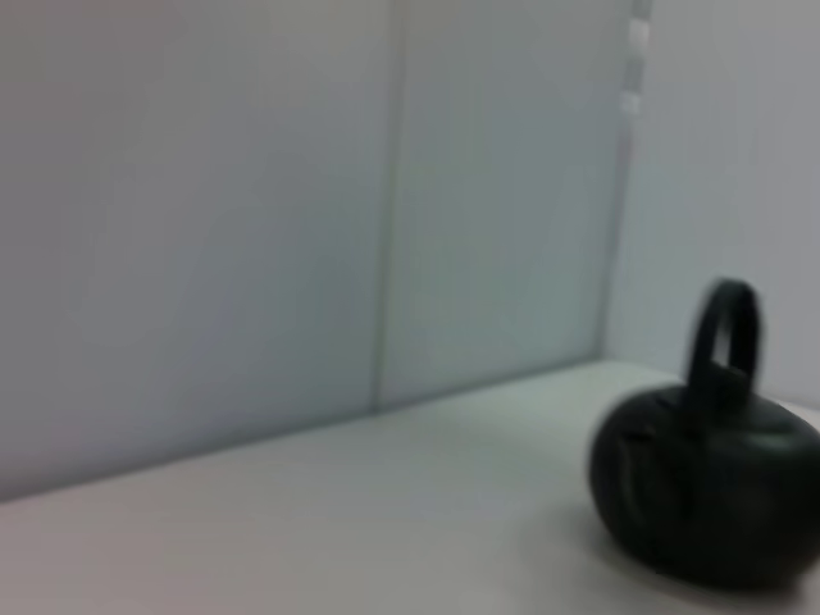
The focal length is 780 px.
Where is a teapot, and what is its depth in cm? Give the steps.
Pixel: (706, 501)
Opposite edges: (704, 304), (704, 586)
Size in the image = 586 - 304 = 282 px
Actual size ≈ 14.7 cm
Depth = focal length · actual size / size in the image = 780 · 14.7 / 282 = 40.7 cm
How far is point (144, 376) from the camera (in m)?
0.487
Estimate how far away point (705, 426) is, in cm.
40.4
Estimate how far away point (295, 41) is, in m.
0.524
